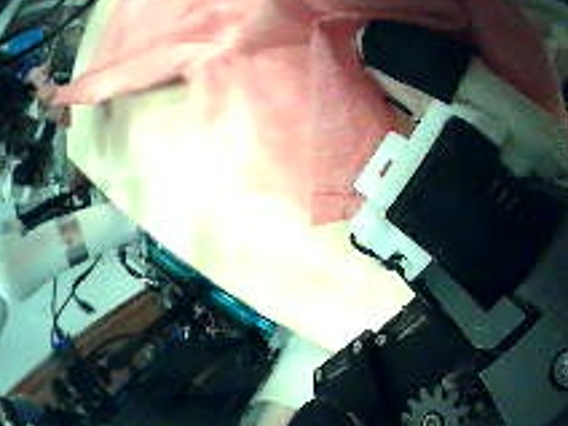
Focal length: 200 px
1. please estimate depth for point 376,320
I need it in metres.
Roughly 0.161 metres from the viewpoint.
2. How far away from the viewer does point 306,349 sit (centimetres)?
It's about 20.6 centimetres away.
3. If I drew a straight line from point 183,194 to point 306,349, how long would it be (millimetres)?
Roughly 232 millimetres.
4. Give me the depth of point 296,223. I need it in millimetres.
Looks like 169 millimetres.
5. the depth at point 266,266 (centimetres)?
Depth: 19.6 centimetres.
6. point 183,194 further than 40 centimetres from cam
no
